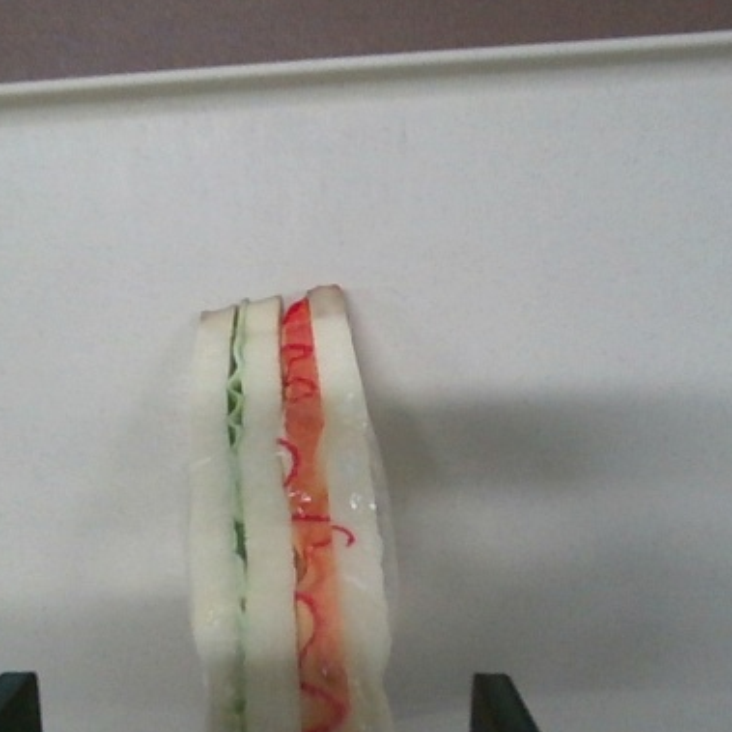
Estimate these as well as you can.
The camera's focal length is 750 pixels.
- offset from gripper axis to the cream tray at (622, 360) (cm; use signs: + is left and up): (-11.2, 6.6)
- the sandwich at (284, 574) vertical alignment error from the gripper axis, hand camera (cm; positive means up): 1.8
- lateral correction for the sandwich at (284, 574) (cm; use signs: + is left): -0.4
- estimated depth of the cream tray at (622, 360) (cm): 24.4
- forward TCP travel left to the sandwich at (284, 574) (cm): 2.3
